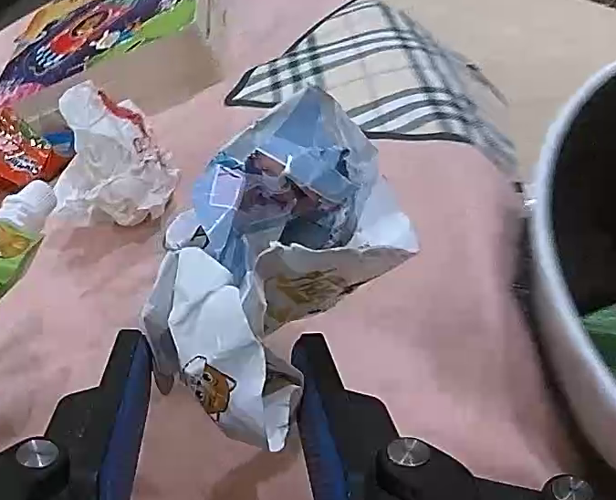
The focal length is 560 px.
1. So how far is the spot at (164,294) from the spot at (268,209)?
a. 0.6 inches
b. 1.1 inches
b.
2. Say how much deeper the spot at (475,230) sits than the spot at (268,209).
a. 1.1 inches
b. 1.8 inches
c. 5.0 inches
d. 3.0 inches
d.
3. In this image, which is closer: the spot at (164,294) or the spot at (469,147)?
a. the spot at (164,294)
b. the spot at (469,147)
a.
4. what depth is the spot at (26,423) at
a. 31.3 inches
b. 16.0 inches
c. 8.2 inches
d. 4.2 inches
c.
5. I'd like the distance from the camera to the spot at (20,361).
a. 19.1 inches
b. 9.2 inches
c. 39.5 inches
b.
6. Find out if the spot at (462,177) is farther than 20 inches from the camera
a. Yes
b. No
b.
